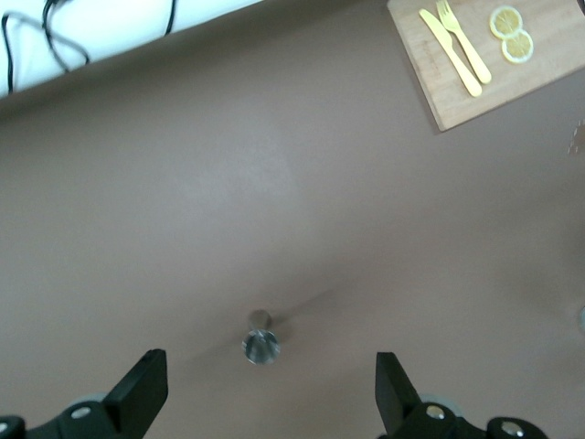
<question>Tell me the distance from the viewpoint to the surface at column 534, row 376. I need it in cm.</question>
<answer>66.2 cm.</answer>
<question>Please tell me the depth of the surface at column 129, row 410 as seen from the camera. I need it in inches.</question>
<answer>4.6 in.</answer>
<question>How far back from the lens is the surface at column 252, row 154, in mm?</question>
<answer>580 mm.</answer>
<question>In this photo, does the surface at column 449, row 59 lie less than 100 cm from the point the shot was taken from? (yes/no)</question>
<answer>Yes.</answer>
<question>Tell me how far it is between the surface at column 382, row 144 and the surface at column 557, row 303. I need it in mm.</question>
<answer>450 mm.</answer>
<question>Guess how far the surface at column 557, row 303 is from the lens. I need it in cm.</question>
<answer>66.2 cm.</answer>
